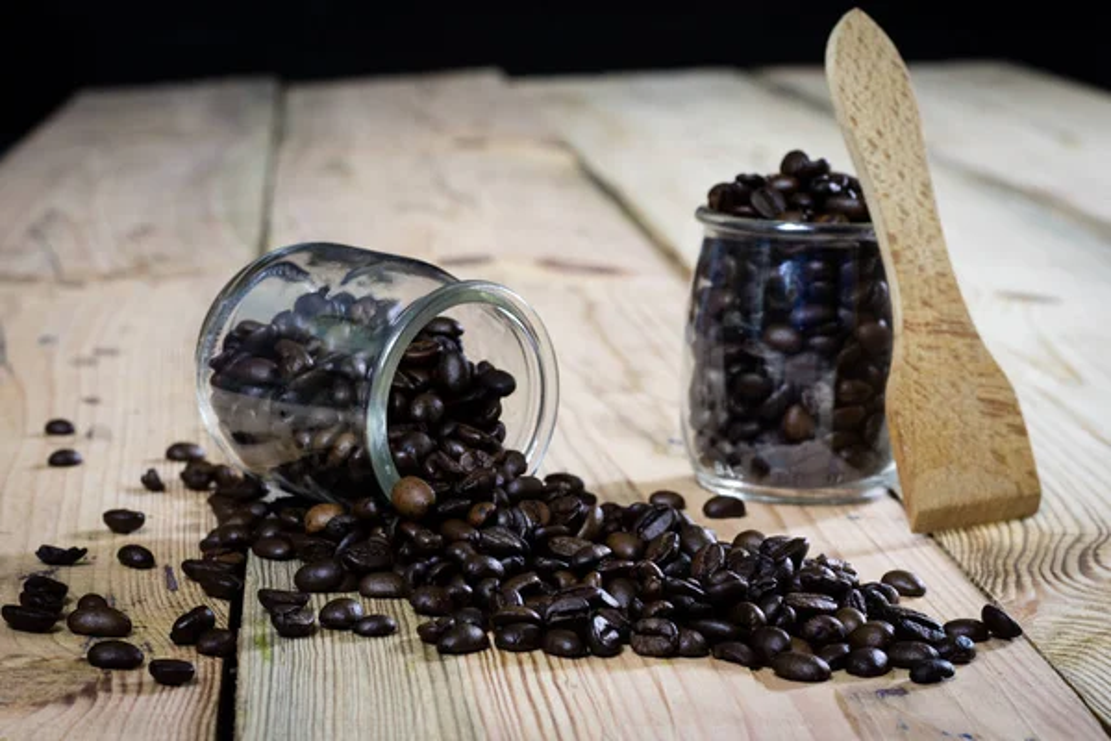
The wooden spoon located at (926, 306) is at a depth of 699 mm.
The range from the camera to the glass jar rim located at (782, 226) is 693 mm.
From the viewpoint of this photo, the glass jar lip located at (417, 323) is 647 mm away.
Judging by eye, the tipped over glass jar located at (374, 373) is 646 mm from the camera.
From the lens, pixel (808, 365) is about 699 mm away.
Between the glass jar rim located at (782, 226) and the wooden spoon located at (926, 306), the distance is 48 mm.
